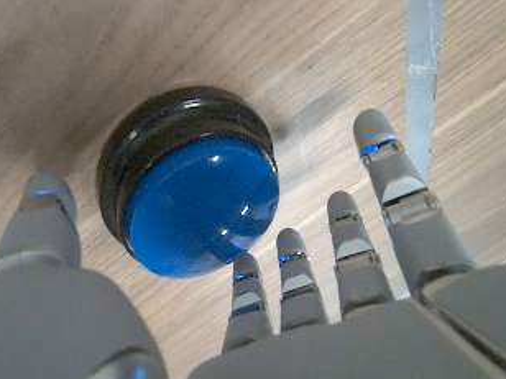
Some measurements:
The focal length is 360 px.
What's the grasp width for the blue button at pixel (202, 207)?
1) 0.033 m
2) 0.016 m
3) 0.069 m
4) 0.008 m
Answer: 3
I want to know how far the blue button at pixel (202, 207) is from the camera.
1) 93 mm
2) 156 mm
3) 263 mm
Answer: 2
